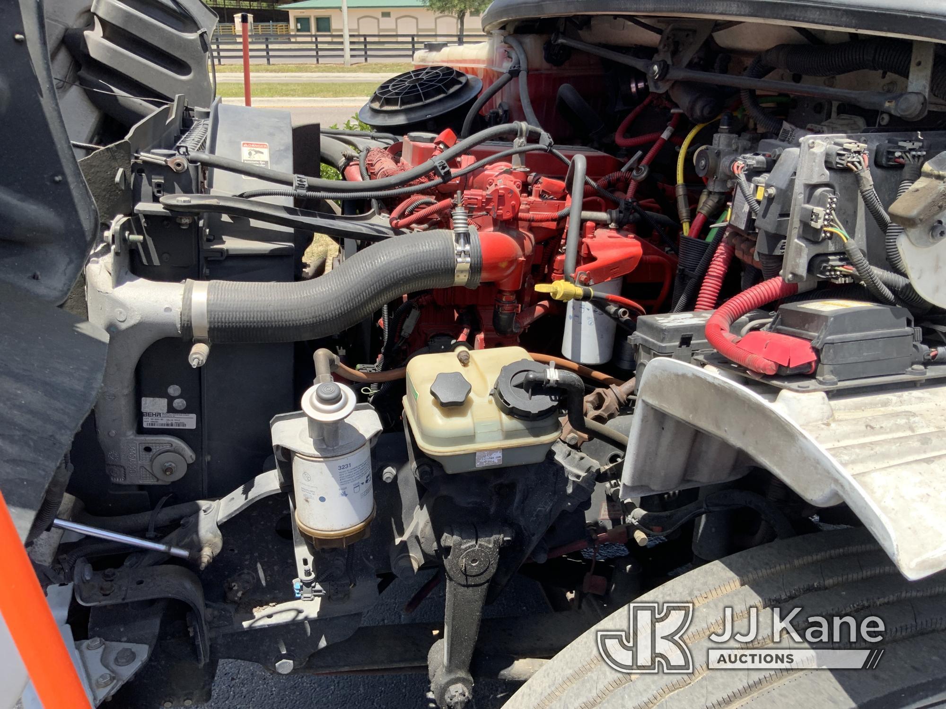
The estimated depth of the yellow wire seen at (684, 159) from the camera is one hundred ninety-three centimetres.
In terms of distance to the camera, between the metal pipe seen at (121, 538) and the engine air filter housing seen at (421, 100) the larger belongs to the engine air filter housing.
